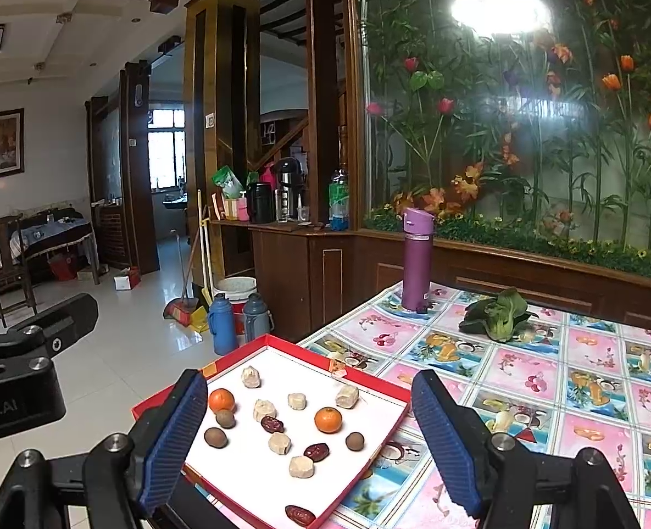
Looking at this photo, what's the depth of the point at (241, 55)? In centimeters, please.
205.1 centimeters
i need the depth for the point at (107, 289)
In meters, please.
2.910 meters
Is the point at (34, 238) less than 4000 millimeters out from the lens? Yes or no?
yes
